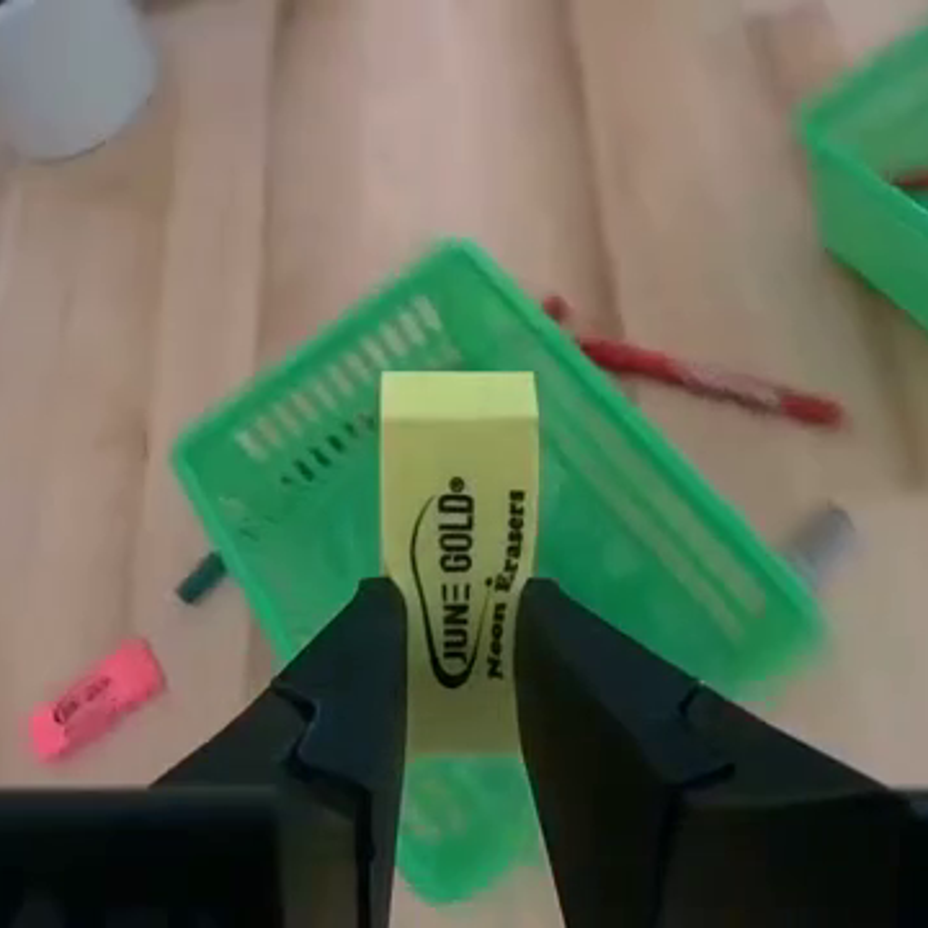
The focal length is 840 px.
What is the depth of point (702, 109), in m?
0.313
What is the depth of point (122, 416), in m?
0.338
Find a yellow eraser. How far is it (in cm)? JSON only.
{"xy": [460, 416], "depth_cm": 10.0}
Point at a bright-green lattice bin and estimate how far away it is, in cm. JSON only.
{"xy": [648, 550], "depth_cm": 24.9}
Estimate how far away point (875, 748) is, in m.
0.222
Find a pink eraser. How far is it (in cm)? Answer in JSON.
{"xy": [122, 684], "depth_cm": 28.7}
